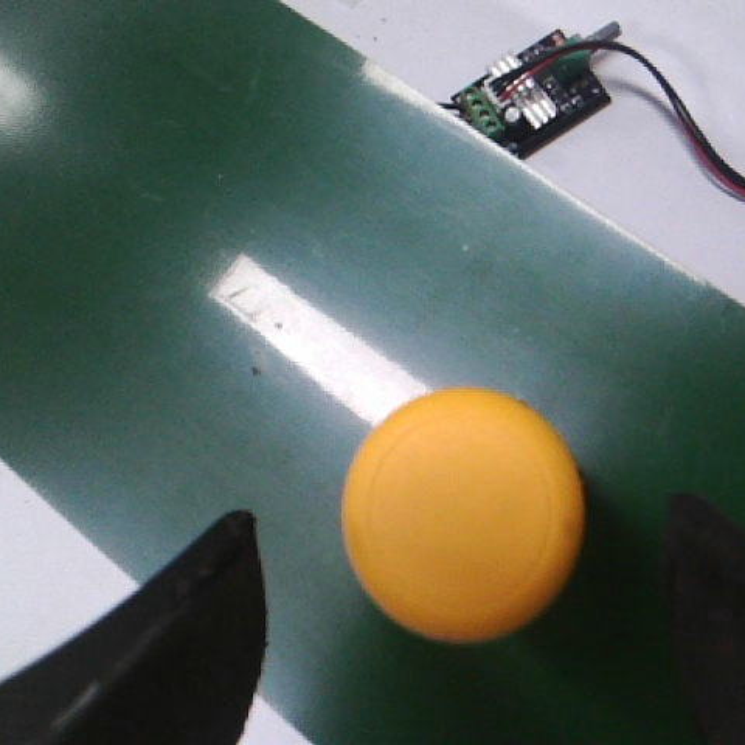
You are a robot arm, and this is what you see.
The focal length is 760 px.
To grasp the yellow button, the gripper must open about 1.6 inches.
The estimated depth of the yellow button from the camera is 4.9 inches.
